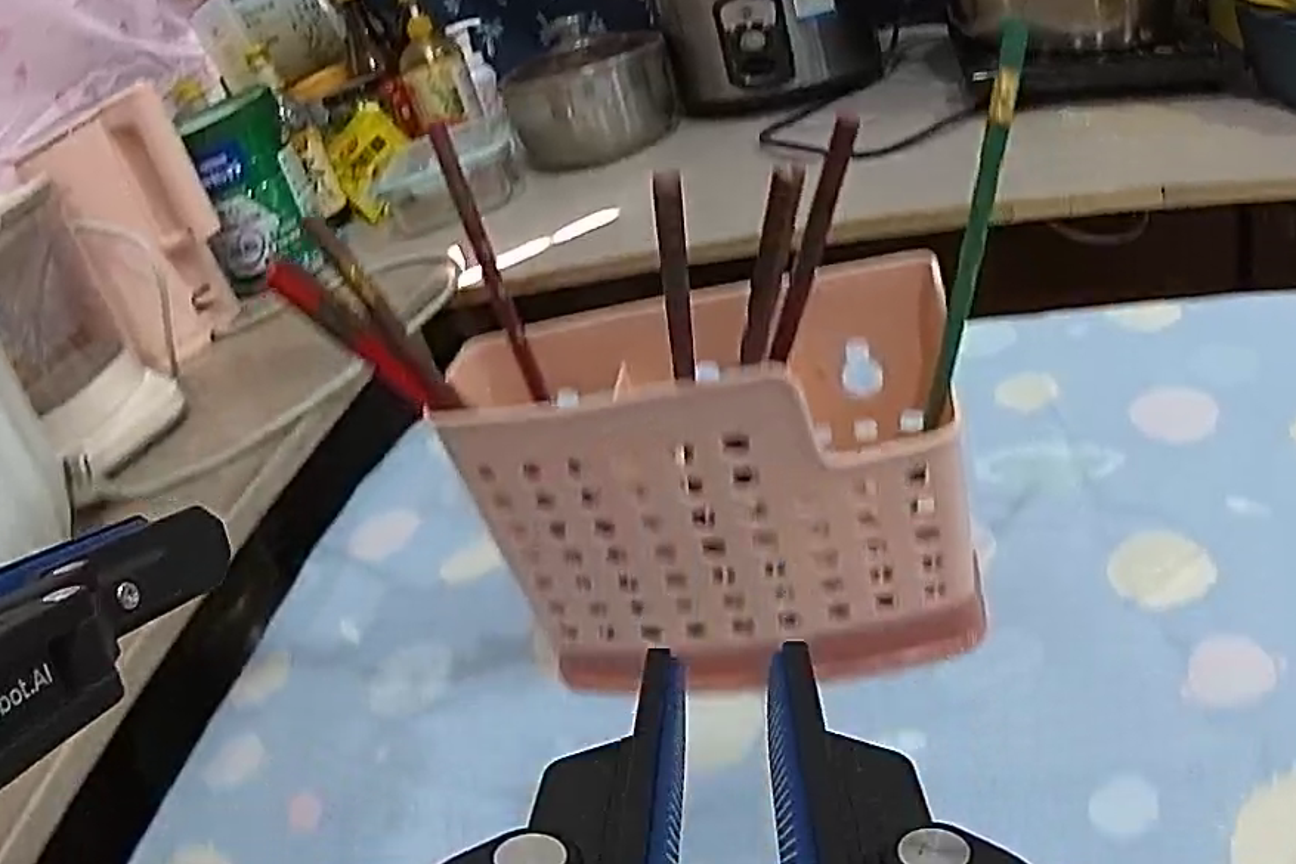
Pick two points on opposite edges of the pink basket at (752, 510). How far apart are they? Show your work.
Physical size: about 17.9 cm
Edge pixels: (492, 535), (960, 448)
Size in the image = sqrt((960 - 492)^2 + (535 - 448)^2) = 476 px
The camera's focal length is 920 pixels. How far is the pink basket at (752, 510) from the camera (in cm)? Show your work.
Depth = focal length * physical size / size in the image = 920 * 17.9 / 476 = 34.6 cm
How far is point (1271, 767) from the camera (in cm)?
26.6
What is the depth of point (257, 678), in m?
0.448
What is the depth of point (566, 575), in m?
0.353
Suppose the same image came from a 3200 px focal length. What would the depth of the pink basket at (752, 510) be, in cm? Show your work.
Depth = focal length * physical size / size in the image = 3200 * 17.9 / 476 = 120.3 cm
